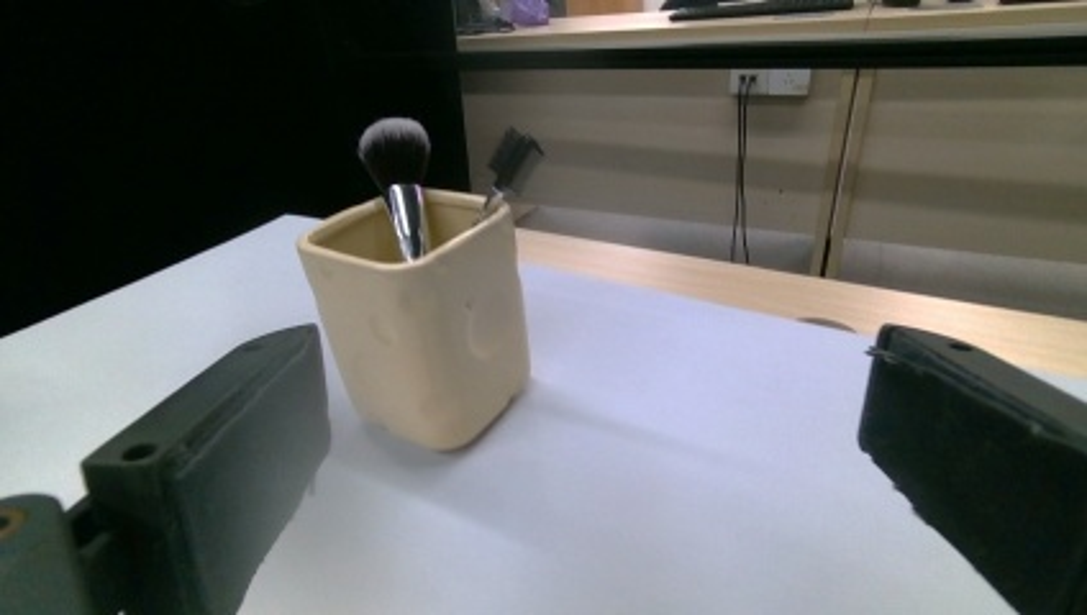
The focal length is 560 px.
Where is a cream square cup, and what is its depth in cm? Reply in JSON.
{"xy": [421, 329], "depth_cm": 23.7}
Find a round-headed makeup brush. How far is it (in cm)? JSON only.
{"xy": [398, 160], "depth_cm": 28.1}
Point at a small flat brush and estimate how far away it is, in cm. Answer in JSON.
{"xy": [514, 160], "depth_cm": 25.7}
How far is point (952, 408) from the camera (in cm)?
7.2
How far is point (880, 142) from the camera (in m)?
1.233
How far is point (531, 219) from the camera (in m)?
1.809
